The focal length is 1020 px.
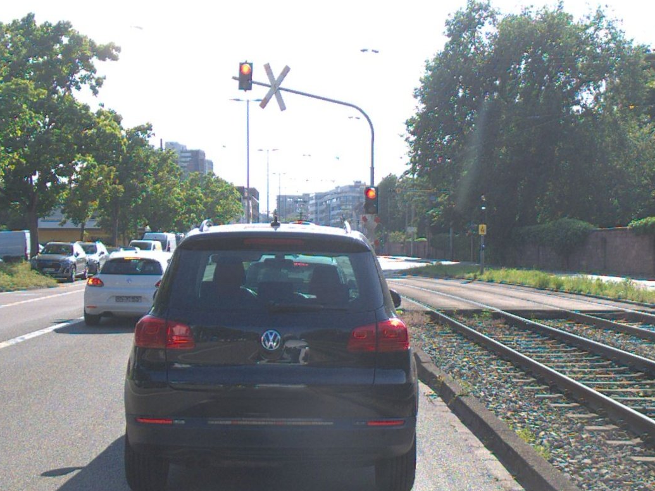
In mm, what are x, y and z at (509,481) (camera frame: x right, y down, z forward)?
(1251, 1539, 7001)

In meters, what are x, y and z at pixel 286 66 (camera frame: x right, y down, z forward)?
(-1.15, -4.78, 28.63)

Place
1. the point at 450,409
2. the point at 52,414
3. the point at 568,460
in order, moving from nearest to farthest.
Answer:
1. the point at 568,460
2. the point at 52,414
3. the point at 450,409

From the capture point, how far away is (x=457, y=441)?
27.2 feet

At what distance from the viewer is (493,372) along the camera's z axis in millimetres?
12706

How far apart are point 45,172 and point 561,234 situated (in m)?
26.4

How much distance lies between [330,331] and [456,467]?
2.09 metres

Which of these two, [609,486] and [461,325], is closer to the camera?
[609,486]

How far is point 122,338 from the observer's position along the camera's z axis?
54.6ft

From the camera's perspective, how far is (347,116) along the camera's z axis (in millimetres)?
36207

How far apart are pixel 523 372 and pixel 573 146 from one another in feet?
180

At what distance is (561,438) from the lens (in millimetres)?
8264

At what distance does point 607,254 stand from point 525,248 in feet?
59.3

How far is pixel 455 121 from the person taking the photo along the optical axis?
74058mm

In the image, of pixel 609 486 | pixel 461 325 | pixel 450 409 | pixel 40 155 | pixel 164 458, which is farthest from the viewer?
pixel 40 155

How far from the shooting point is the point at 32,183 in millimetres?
50756

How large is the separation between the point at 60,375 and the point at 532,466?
21.8 feet

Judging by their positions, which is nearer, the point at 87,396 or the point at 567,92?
the point at 87,396

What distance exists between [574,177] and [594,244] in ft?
64.5

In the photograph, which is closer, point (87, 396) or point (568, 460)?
point (568, 460)

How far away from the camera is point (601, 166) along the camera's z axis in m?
65.9

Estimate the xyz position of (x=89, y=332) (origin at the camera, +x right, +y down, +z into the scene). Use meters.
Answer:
(-4.12, 1.44, 17.71)

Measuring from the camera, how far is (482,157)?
235ft
